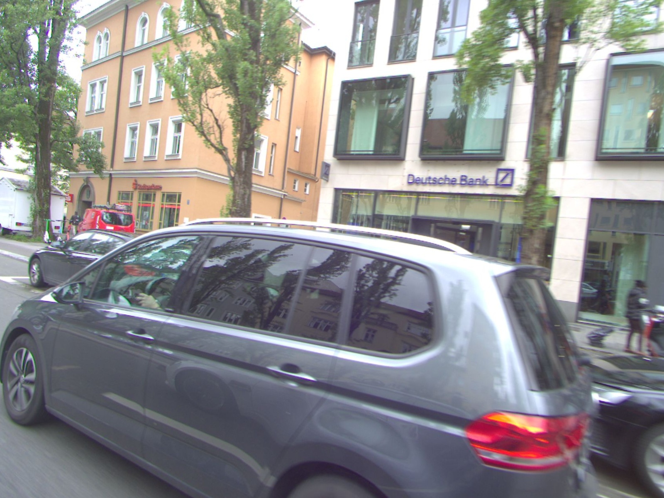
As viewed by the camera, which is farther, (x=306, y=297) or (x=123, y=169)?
(x=123, y=169)

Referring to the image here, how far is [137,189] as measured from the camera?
93.6 ft

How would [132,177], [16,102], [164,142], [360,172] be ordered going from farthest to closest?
[132,177]
[164,142]
[16,102]
[360,172]

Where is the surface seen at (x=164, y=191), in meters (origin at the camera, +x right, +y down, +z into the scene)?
(-10.59, -3.47, 26.49)

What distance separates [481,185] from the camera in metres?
14.6

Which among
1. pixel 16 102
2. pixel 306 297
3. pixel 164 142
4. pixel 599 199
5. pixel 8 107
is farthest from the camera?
pixel 164 142

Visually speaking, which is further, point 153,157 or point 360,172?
point 153,157

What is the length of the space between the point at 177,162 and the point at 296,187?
11.7m

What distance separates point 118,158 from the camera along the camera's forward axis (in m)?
30.5

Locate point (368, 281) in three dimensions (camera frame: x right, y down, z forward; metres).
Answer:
(0.16, 0.14, 1.81)

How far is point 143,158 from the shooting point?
28.2 meters

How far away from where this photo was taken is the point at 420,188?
15.8m

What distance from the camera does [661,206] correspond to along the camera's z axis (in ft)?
39.8

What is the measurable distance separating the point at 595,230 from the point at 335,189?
32.3 ft

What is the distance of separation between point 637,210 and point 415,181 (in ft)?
23.8

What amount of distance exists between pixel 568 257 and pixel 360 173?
27.4ft

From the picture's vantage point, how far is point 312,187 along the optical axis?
3685 centimetres

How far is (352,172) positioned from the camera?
681 inches

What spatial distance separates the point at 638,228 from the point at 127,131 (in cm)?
3054

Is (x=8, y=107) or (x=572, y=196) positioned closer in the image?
(x=572, y=196)

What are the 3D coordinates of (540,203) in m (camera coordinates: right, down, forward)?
(4.27, -0.90, 8.24)

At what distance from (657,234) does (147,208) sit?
28.3 metres

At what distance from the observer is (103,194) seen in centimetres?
3123
